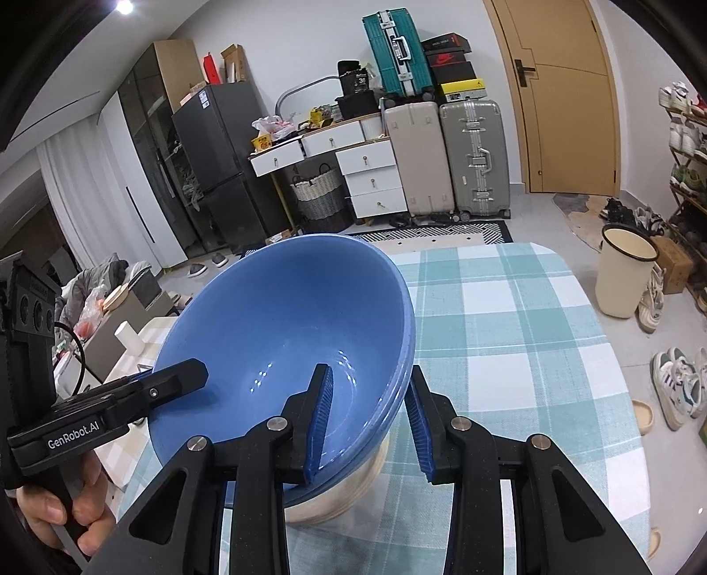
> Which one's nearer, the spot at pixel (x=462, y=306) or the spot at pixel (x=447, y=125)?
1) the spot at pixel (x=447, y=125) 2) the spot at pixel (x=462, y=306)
2)
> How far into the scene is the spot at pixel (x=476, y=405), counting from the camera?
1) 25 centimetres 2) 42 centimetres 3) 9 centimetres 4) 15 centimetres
1)
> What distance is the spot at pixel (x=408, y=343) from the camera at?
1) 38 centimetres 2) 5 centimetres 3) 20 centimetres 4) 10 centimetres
4)
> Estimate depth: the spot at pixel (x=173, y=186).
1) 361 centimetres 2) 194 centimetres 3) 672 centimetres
2)
